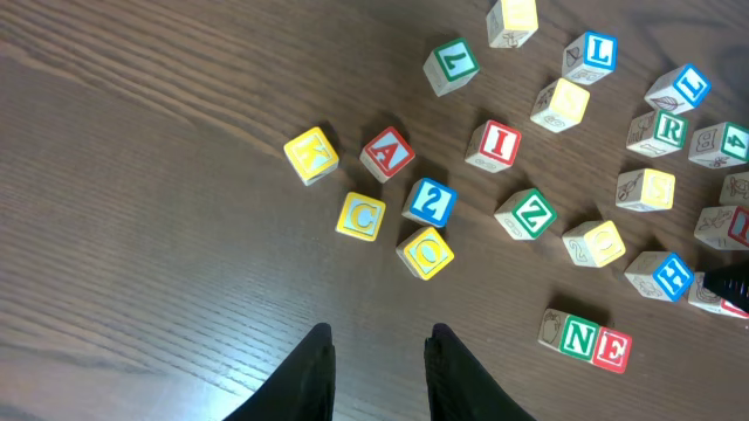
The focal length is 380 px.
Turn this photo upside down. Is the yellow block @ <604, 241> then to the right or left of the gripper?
left

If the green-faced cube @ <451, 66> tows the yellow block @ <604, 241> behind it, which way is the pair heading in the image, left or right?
left

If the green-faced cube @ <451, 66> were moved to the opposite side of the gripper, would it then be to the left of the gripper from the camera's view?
yes

